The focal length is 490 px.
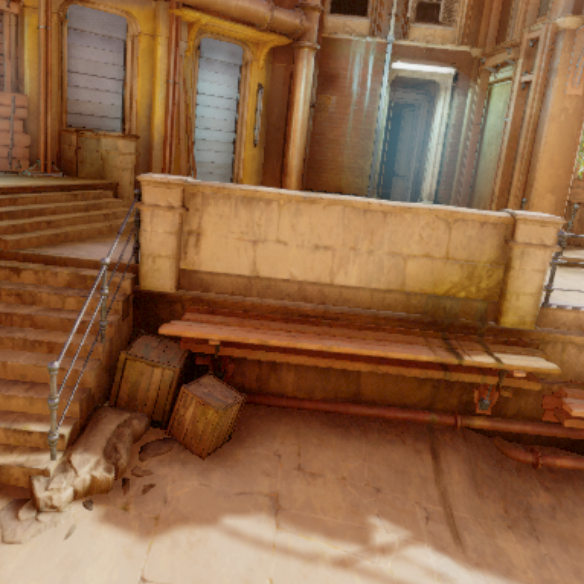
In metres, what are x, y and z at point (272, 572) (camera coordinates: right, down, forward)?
(-0.18, 2.50, 4.64)

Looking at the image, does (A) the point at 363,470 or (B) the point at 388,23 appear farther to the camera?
(B) the point at 388,23

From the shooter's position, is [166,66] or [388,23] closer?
[166,66]

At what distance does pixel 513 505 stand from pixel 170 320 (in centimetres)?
488

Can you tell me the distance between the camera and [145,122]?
423 inches

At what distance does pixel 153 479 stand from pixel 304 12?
427 inches

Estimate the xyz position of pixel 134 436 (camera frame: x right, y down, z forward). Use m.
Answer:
(-1.73, 1.56, 5.51)

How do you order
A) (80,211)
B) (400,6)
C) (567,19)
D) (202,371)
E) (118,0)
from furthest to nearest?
(400,6), (118,0), (567,19), (80,211), (202,371)

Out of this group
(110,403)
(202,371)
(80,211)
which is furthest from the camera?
(80,211)

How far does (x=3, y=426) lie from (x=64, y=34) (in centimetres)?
808

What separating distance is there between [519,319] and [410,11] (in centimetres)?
922

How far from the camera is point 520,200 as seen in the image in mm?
10277

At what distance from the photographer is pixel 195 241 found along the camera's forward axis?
20.8 ft

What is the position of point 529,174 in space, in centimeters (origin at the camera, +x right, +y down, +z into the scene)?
(500, -250, 1013)

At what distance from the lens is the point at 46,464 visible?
15.5ft

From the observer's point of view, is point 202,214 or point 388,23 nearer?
point 202,214

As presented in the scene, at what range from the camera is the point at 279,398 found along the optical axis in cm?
671

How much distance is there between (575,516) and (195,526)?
4.70 metres

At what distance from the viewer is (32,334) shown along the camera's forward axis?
5.68m

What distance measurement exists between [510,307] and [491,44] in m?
8.74

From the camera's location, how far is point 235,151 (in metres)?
12.6

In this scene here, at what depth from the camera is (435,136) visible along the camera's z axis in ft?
42.9

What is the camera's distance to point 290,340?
587 centimetres
